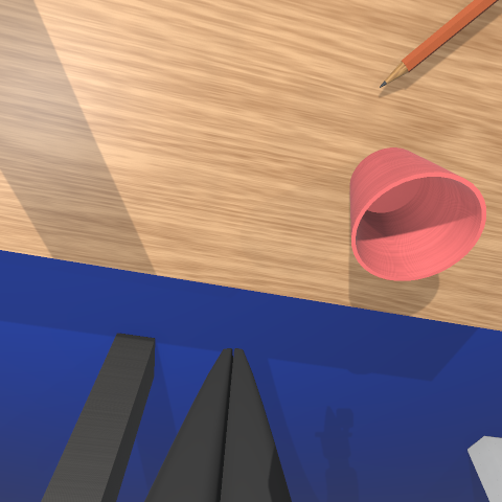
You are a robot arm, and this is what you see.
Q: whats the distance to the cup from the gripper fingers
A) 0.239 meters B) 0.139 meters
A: A) 0.239 meters
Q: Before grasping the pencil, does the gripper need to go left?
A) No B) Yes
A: A) No
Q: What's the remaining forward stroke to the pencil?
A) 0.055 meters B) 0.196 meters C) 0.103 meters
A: B) 0.196 meters
